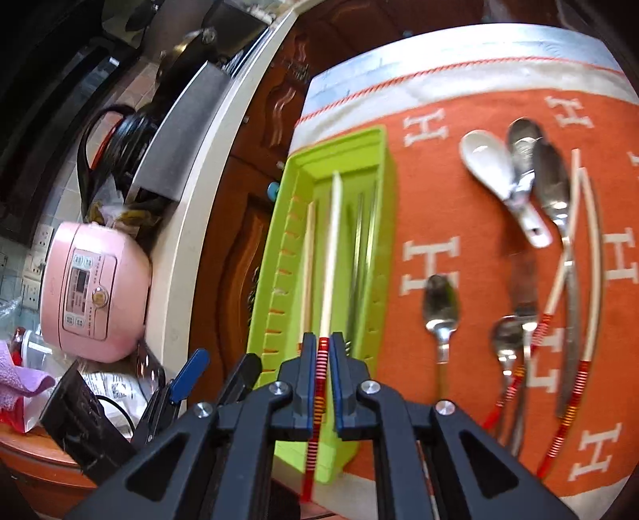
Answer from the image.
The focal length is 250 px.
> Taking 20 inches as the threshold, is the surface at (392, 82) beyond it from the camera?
no
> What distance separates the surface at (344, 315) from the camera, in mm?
roughly 215 millimetres
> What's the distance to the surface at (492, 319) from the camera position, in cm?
roughly 13.9 centimetres
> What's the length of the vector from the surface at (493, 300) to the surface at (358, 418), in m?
roughly 0.134 metres
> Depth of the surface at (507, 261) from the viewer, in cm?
roughly 13.8 centimetres
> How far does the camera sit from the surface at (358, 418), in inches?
roughly 2.8 inches
